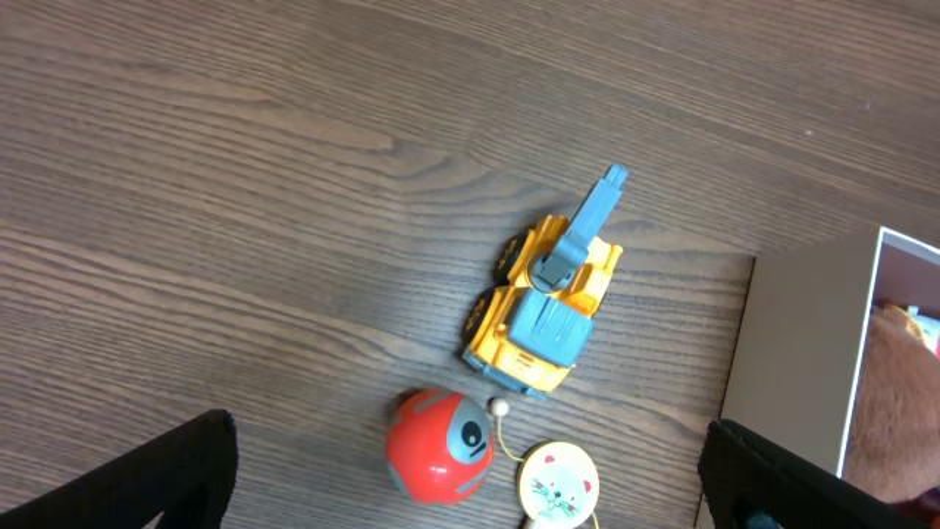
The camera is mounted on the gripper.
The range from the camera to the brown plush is 25.0 cm.
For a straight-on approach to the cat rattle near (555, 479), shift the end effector 5.1 cm right and 16.7 cm down.
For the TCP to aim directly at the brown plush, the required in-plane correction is 22.3 cm right and 13.0 cm down.
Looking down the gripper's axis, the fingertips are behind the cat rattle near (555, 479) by 12.8 cm.
